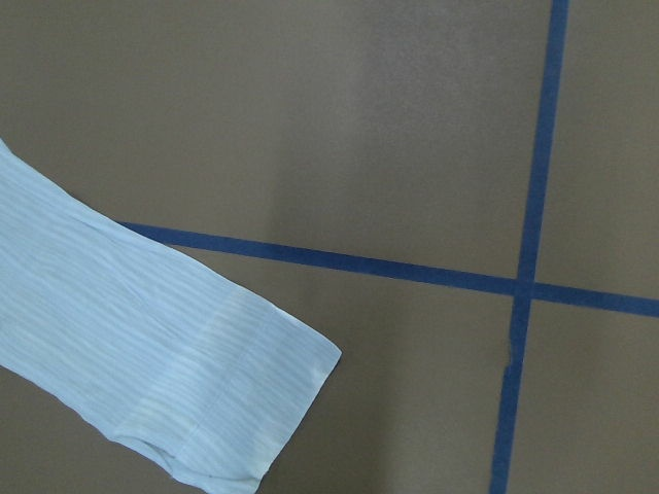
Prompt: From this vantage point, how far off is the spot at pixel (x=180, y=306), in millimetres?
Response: roughly 299 millimetres

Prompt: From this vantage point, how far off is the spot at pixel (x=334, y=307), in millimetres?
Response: roughly 288 millimetres

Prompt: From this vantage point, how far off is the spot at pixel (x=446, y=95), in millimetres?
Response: roughly 289 millimetres

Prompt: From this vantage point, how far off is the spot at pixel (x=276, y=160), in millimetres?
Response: roughly 299 millimetres

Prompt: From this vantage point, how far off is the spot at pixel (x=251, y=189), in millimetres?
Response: roughly 299 millimetres

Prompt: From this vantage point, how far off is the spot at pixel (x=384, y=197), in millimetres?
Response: roughly 289 millimetres

